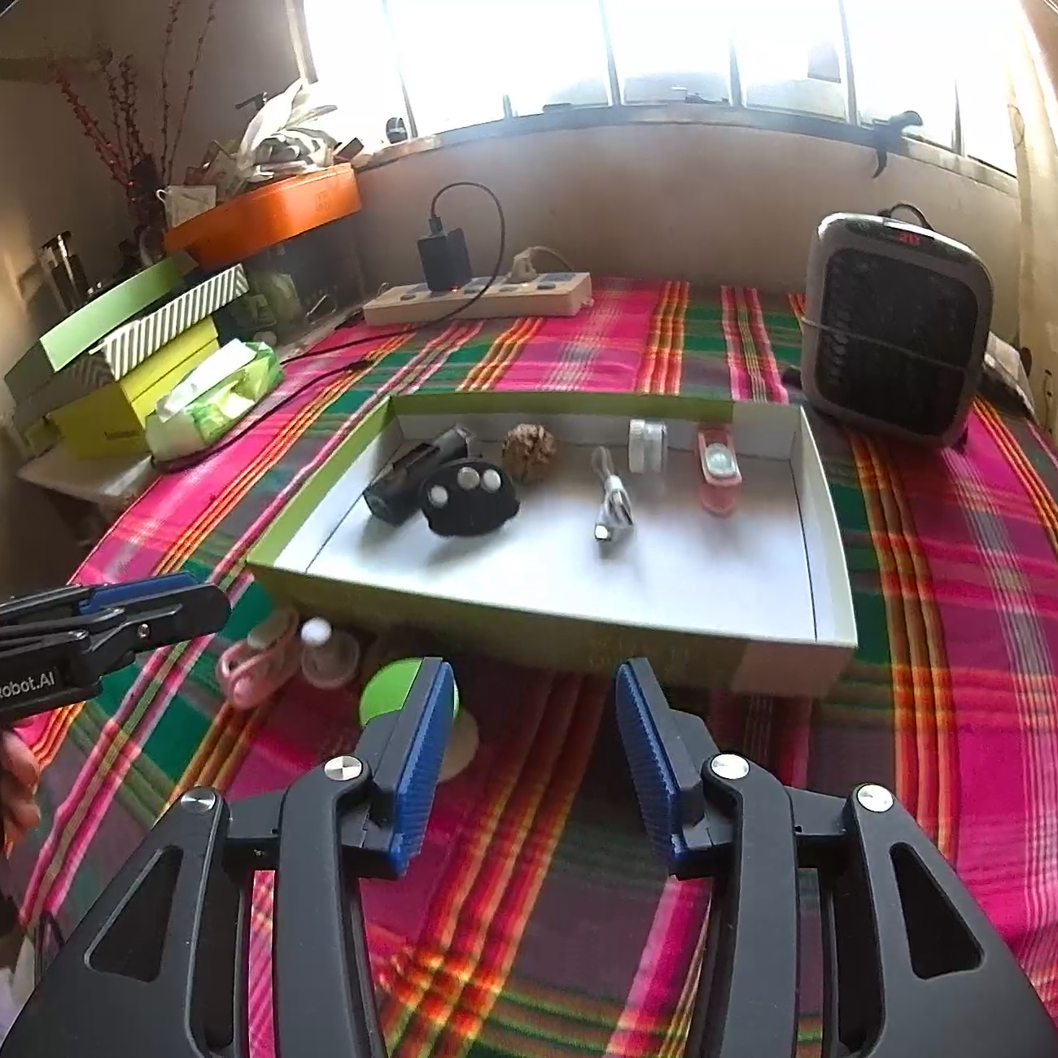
A robot ignoring depth compares the image sizes of the walnut and the power strip. Would it overestimate or underestimate the true size of the walnut relative to the power strip? Return JSON.
Answer:
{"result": "overestimate"}
A rangefinder aimed at the walnut accidentally measured the power strip instead. Is the resulting reading for the walnut too high or too low? Return JSON.
Answer:
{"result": "too high"}
